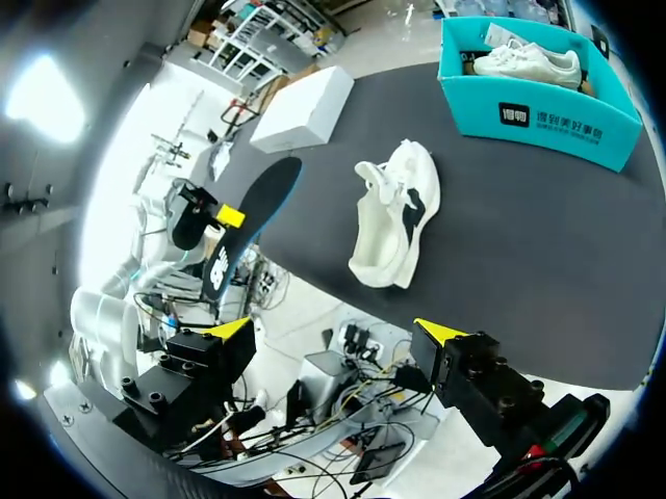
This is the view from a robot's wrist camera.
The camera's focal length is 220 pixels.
[request] Based on this photo, what's the distance between the insole located at [249, 224] and the surface at [194, 97]? Answer in a sentence.
[reply] The distance is about 4871 millimeters.
[request] How far from the camera would you say the insole located at [249, 224] is? Tell me briefly.
[reply] 295 millimeters, roughly.
[request] What is the distance between the camera and the surface at [174, 351]? Tell me briefly.
[reply] Maybe 62 millimeters.
[request] Determine the distance from the surface at [211, 206] to the surface at [307, 329]. Tell me briefly.
[reply] Roughly 1369 millimeters in a straight line.
[request] Guess how far the surface at [307, 329] is from the lens. Answer in a sentence.
[reply] It's roughly 1508 millimeters from the lens.
